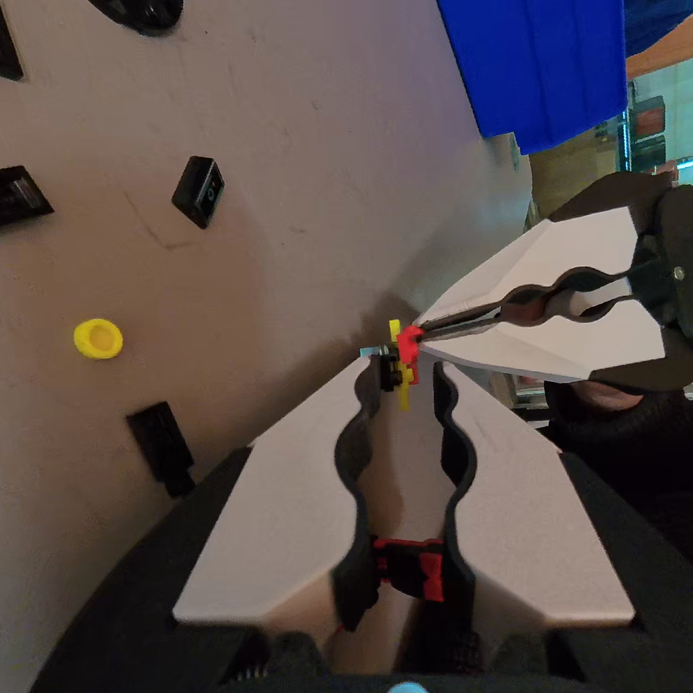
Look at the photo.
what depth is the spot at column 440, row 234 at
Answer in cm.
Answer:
around 26.6 cm
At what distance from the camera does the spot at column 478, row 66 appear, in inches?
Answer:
around 12.5 in
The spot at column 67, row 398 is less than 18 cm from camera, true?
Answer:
yes
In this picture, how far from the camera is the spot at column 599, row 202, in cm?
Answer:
around 16.7 cm
